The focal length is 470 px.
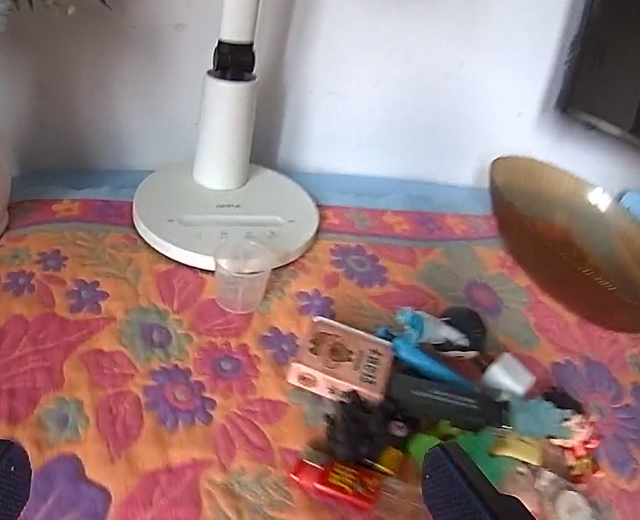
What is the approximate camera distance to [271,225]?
1.221ft

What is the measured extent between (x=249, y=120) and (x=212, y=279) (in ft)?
0.462

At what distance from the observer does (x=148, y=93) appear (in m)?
0.409

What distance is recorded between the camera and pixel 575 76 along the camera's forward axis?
428mm

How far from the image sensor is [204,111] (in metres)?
0.362

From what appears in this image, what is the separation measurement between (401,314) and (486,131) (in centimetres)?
36.9

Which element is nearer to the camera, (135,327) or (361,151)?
(135,327)

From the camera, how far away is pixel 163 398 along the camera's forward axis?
23.7 centimetres

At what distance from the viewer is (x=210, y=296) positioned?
0.312m

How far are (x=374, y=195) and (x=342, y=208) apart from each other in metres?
0.053

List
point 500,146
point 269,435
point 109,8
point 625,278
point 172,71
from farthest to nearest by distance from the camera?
point 500,146, point 625,278, point 172,71, point 109,8, point 269,435

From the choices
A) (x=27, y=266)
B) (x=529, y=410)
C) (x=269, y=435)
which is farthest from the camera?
(x=27, y=266)

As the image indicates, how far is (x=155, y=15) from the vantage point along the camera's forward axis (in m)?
0.365

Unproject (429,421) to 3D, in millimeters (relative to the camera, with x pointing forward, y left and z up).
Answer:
(252, -65, -89)

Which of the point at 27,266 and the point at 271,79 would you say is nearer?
the point at 27,266

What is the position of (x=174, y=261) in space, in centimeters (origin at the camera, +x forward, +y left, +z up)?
(33.2, 10.6, 0.0)

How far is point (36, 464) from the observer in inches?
7.17

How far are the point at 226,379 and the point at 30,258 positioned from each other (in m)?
0.174

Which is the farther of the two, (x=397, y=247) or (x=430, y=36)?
(x=430, y=36)

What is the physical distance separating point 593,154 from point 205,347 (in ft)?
2.184

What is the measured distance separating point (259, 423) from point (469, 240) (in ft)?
1.011

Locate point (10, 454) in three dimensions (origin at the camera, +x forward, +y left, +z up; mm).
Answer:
(80, 67, -42)

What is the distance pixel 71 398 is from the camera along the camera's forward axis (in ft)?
0.718
